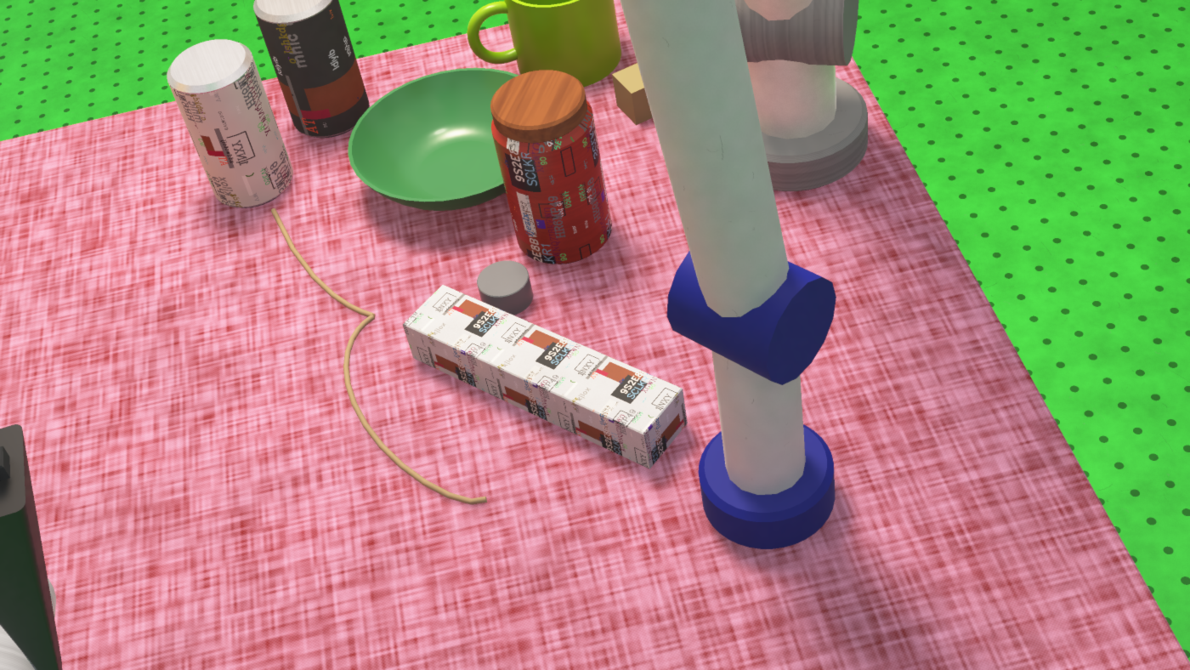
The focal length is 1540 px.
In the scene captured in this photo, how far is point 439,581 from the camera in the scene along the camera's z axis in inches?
37.48

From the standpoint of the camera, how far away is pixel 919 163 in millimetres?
2406

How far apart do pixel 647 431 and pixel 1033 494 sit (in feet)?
0.782

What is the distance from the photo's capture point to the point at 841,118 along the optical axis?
1154 mm

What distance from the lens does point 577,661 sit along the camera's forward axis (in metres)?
0.899

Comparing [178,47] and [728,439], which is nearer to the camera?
[728,439]

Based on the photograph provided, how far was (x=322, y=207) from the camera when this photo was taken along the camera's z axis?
122.1cm

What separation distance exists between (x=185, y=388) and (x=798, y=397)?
1.524 ft

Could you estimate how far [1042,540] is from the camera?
0.913m

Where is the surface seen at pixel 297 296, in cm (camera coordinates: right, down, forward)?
(-22.2, -2.9, 115.2)

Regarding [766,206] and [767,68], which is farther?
[767,68]

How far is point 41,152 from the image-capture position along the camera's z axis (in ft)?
4.344

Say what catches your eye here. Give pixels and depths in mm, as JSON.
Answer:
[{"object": "cylinder", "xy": [506, 286], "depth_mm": 1097}]

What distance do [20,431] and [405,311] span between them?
2.165ft

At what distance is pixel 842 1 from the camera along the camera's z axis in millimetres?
1047

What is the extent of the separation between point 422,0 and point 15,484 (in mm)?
2565

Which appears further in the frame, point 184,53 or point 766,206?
point 184,53

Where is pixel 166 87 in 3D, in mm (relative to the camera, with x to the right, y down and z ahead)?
(-790, -456, 2837)
